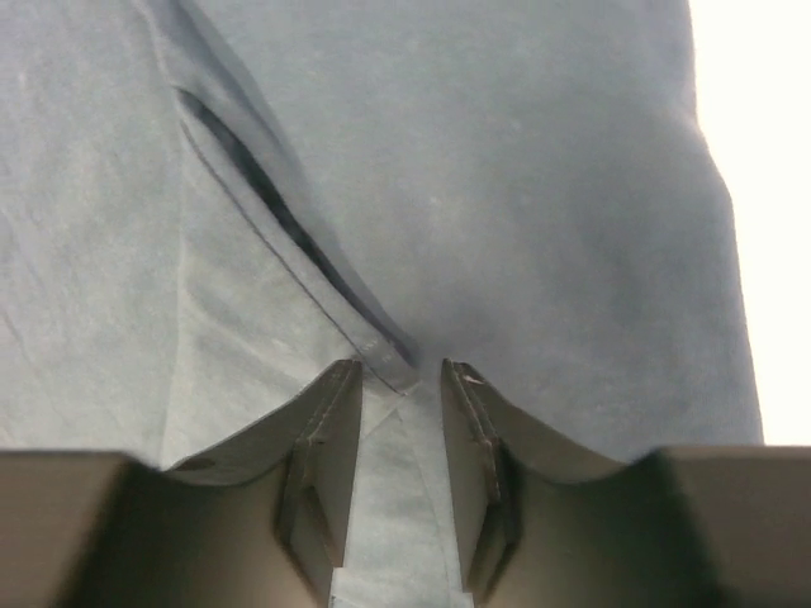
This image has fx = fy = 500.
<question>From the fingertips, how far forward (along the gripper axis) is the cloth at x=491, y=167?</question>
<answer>Only counting the approach direction, the cloth at x=491, y=167 is forward of the fingertip plane by 0.031 m.</answer>
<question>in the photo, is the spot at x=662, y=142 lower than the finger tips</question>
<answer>No.</answer>
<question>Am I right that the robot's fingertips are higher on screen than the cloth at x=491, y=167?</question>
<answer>No.</answer>
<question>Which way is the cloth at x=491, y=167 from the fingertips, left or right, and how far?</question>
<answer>Laterally, the cloth at x=491, y=167 lies away from the gripper tips by 0.026 m right.</answer>
